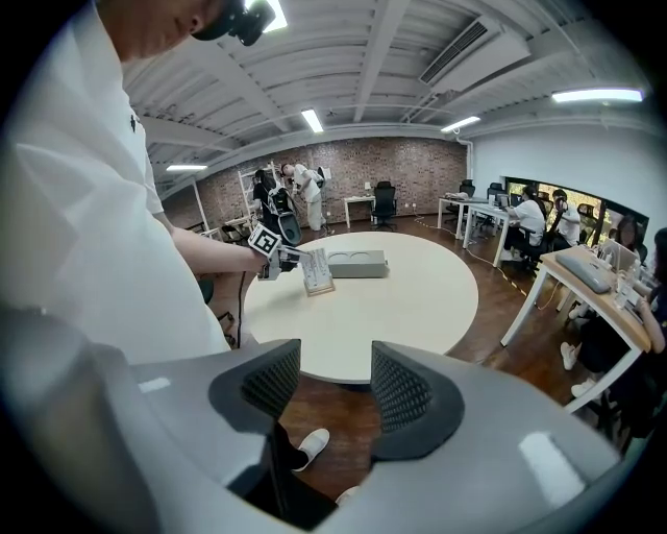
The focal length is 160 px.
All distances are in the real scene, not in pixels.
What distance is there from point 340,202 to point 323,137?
66.42 inches

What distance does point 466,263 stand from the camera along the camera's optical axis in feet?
5.753

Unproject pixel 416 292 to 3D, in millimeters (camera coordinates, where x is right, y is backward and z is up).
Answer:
(258, -472, -88)

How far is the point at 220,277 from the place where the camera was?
7.371 ft

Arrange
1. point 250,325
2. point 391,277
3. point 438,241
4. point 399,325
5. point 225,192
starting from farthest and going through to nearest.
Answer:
point 225,192
point 438,241
point 391,277
point 250,325
point 399,325

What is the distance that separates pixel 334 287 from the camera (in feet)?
1.760

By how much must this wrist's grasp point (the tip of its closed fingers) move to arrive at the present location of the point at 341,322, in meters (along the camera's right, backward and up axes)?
(0.021, -0.299, -0.100)

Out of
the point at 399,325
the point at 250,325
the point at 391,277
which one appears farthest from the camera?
the point at 391,277

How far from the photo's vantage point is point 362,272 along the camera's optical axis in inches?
23.02

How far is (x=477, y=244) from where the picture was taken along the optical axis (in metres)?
2.137

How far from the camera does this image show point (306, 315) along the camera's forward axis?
443 mm

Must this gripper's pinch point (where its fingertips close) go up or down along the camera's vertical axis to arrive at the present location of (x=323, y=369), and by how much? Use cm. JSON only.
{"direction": "down", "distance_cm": 16.0}

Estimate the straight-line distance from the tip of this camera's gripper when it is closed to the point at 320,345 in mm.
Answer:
275

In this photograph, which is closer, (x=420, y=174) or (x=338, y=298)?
(x=338, y=298)

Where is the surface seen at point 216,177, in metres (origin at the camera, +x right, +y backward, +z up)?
(-3.454, -3.552, 2.518)

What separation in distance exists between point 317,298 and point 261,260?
0.215 m

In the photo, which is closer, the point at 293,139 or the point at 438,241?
the point at 438,241

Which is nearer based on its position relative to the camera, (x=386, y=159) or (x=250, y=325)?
(x=250, y=325)

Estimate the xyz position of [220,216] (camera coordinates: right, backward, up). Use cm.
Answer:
(-364.6, -420.2, 153.8)

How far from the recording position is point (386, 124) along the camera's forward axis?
2638 mm

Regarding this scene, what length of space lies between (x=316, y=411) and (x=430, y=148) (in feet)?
16.515

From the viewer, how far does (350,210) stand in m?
4.009

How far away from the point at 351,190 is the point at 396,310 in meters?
3.932

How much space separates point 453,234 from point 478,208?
1045 mm

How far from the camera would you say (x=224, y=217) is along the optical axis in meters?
4.208

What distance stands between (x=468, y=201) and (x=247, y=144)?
17.331ft

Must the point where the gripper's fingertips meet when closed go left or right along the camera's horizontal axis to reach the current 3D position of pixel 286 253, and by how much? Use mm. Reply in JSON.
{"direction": "left", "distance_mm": 132}
